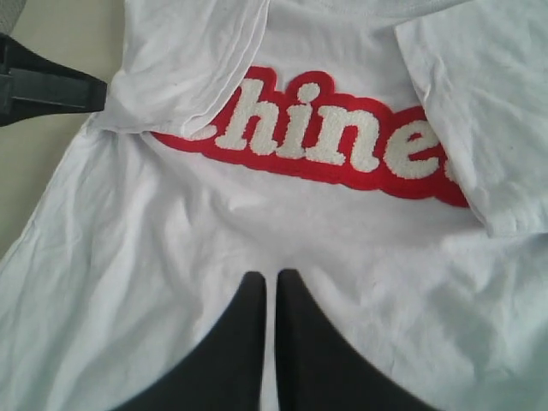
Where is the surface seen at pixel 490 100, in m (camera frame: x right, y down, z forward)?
(0.128, -0.052, 0.250)

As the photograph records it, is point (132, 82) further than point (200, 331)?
Yes

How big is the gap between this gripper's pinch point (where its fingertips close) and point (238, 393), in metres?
0.058

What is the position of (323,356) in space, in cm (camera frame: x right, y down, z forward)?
(0.9, 3.0, 7.5)

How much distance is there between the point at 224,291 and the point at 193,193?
0.243 ft

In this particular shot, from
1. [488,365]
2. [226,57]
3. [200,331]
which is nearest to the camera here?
[488,365]

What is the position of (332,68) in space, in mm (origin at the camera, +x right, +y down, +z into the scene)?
(43, -86, 302)

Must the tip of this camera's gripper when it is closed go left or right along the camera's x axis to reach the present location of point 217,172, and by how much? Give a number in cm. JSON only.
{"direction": "left", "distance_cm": 3.9}

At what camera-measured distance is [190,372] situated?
0.225 ft

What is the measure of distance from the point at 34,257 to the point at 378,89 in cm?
28.8

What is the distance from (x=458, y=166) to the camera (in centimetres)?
23.9

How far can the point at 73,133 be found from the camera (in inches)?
15.00

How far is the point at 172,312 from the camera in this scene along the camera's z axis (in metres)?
0.280

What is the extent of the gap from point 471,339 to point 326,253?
8.7 centimetres

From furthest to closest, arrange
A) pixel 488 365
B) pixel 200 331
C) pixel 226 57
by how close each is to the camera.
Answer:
pixel 226 57 > pixel 200 331 > pixel 488 365

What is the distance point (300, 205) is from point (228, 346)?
199 millimetres

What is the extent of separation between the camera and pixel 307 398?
0.202ft

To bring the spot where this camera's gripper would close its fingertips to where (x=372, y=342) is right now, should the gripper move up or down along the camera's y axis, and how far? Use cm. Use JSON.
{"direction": "down", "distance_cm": 5.2}

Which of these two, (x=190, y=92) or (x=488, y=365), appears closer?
(x=488, y=365)

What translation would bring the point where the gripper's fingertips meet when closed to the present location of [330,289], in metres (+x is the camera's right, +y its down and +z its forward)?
(0.036, 0.028, 0.130)

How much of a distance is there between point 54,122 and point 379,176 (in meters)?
0.303

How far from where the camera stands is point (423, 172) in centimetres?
25.5

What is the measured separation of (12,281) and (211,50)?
0.240m

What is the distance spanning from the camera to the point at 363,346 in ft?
0.760

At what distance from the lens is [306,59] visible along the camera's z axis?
31.2cm

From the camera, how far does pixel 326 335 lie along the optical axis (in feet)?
0.272

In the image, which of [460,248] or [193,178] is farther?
[193,178]
